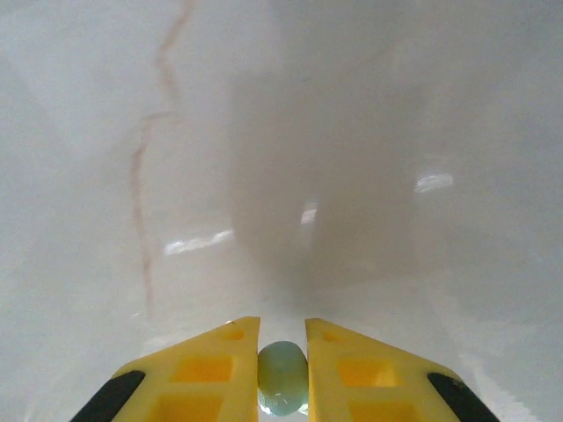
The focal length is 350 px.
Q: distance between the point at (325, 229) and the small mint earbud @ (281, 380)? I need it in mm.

39 millimeters

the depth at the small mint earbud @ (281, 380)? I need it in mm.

84 millimeters

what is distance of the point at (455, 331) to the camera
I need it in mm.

105 millimeters

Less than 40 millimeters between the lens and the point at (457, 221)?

nope

